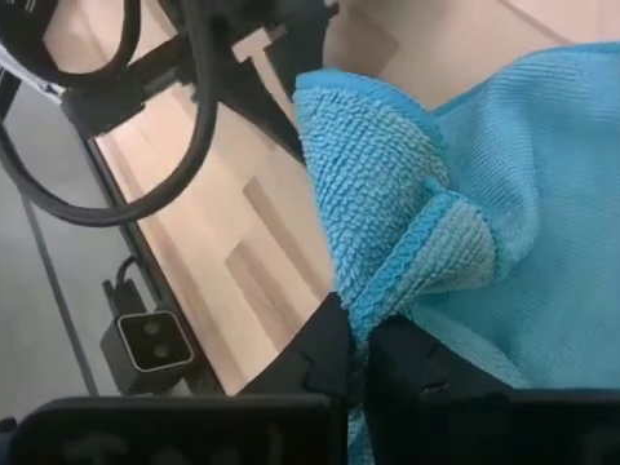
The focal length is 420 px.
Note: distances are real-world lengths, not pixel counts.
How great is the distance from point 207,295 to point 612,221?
0.24 metres

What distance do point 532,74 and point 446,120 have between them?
0.04m

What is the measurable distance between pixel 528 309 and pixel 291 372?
0.471 ft

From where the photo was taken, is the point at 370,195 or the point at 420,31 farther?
the point at 420,31

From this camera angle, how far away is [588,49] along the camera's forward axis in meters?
0.17

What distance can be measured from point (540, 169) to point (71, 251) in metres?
2.22

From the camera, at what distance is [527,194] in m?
0.17

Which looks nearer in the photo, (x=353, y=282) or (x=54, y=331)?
(x=353, y=282)

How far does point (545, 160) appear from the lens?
175mm

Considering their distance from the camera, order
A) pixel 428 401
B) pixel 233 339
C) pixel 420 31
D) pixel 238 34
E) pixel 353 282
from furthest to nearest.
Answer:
pixel 233 339 → pixel 420 31 → pixel 238 34 → pixel 353 282 → pixel 428 401

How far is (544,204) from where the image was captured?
0.17 metres

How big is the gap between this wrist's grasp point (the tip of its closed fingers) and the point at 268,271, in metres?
0.16

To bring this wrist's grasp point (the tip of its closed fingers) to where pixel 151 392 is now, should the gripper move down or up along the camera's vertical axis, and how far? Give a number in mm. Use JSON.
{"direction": "down", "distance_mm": 82}

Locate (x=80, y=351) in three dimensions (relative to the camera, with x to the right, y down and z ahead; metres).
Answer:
(-1.048, 0.546, 1.893)

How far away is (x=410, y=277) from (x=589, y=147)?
0.410ft

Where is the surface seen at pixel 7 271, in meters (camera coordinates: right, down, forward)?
(-1.745, 0.227, 2.378)

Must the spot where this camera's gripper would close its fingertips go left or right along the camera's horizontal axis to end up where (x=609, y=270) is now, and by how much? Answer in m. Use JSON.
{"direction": "right", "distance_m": 0.106}

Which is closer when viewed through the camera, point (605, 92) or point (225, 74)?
point (605, 92)

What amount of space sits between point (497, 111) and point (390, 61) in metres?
0.08

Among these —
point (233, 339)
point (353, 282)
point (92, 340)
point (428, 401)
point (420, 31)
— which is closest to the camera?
point (428, 401)

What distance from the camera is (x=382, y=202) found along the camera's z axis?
0.336 feet

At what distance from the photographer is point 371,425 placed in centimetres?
8.5

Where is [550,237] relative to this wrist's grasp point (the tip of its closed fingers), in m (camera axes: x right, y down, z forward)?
(0.089, -0.017, 0.063)

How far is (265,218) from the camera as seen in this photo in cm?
27.3

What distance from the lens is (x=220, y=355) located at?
0.28 meters

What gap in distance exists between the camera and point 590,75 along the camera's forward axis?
16.5cm

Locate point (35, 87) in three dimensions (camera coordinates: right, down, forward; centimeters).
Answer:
(-29.4, -15.5, 44.2)
